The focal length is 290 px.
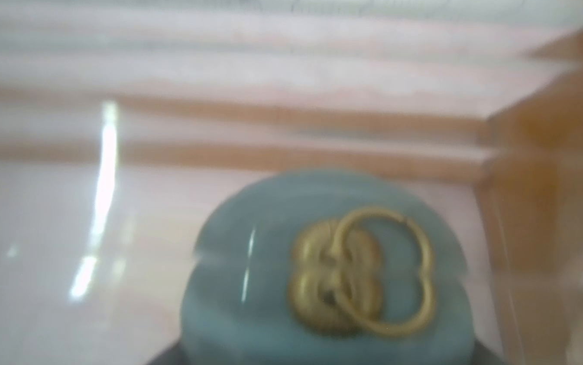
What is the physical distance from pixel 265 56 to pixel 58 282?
0.189 meters

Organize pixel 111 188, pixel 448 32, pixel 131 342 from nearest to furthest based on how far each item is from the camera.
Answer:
pixel 131 342 < pixel 111 188 < pixel 448 32

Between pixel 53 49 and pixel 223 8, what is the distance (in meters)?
0.140

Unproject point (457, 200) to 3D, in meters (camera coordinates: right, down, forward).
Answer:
(0.106, 0.011, 0.174)

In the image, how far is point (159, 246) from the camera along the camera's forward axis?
182mm

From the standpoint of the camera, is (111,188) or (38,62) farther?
(38,62)

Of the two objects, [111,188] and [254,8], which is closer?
[111,188]

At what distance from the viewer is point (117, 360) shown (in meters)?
0.164

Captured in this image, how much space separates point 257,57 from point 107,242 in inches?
6.14

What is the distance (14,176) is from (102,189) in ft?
0.194

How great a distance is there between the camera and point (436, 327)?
7.1cm

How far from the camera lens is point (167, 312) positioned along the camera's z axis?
170 millimetres

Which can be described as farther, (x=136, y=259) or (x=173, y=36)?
(x=173, y=36)

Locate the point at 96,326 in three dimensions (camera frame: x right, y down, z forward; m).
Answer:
(-0.102, 0.070, 0.171)

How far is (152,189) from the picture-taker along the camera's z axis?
195 mm

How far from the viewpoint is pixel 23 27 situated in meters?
0.270

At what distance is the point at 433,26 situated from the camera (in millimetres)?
227

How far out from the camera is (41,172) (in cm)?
20.7

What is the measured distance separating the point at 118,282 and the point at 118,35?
0.190 metres

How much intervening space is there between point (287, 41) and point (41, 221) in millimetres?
199

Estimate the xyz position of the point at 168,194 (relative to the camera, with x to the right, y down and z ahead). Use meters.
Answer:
(-0.075, 0.006, 0.193)

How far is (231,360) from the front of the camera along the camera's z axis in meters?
0.073

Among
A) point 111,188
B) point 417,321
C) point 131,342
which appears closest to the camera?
point 417,321
